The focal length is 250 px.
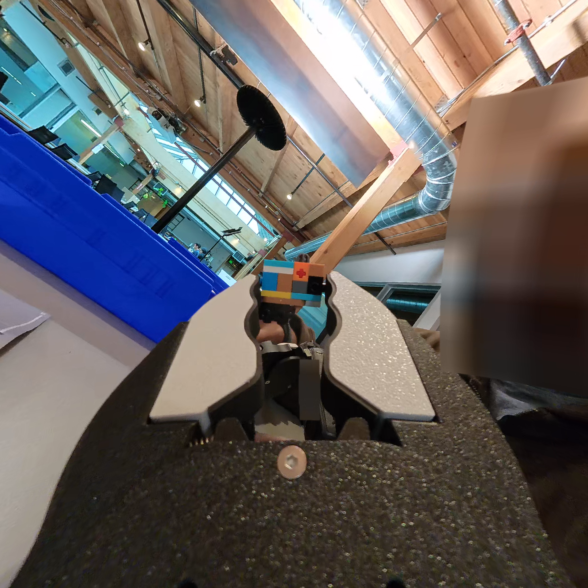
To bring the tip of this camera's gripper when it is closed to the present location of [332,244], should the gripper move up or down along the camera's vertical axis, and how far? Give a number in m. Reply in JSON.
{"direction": "up", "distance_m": 0.392}

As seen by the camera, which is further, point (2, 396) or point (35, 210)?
point (35, 210)

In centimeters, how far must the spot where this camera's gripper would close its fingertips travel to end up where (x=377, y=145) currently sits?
267.9

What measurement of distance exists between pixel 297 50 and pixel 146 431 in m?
2.879

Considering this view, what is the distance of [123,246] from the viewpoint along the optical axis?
0.292 meters

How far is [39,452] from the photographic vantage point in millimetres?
119

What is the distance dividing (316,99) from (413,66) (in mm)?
876

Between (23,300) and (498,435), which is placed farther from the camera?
(23,300)

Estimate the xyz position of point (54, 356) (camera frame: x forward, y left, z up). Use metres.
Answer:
(0.179, 0.174, -0.046)

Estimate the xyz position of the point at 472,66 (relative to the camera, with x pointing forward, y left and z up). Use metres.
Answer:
(1.922, -1.388, 1.772)

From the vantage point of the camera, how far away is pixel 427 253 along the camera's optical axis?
10.733 ft

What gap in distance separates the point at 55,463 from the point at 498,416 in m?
0.377

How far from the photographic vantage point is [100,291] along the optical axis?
29.6 cm

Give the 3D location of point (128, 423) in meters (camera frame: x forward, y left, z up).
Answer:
(0.060, 0.040, -0.032)

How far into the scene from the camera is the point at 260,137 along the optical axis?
5.653 ft

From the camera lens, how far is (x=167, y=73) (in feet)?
14.758

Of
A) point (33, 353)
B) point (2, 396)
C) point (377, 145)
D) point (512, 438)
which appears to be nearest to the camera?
point (2, 396)

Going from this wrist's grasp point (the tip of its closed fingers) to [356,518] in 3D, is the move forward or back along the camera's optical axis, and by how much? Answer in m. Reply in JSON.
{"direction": "back", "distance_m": 0.102}

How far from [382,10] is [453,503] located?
310.0cm

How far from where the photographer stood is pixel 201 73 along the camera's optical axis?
4.261 meters

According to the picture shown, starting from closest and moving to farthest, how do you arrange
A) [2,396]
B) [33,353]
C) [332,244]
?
[2,396]
[33,353]
[332,244]

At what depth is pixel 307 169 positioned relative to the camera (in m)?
4.522

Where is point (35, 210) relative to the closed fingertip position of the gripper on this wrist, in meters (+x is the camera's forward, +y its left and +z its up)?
(0.124, 0.280, 0.081)

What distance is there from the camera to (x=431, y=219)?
11.093 ft

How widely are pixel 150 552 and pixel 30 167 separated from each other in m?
0.383

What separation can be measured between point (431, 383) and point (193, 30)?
4.618 m

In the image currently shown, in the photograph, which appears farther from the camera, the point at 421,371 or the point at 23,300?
the point at 23,300
